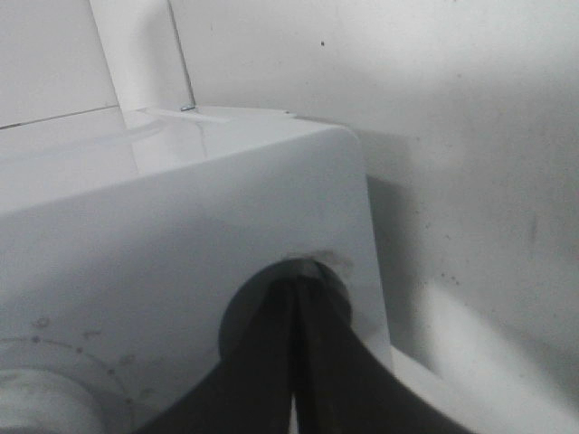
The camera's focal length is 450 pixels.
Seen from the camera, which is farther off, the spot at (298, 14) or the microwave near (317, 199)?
The spot at (298, 14).
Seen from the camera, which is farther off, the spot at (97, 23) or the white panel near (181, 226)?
The spot at (97, 23).
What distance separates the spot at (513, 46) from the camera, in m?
Roughly 0.085 m.
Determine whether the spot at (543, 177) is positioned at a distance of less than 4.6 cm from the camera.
No.
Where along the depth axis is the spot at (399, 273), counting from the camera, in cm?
Roughly 14.3 cm.
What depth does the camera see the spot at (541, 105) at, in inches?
Roughly 3.3 in.
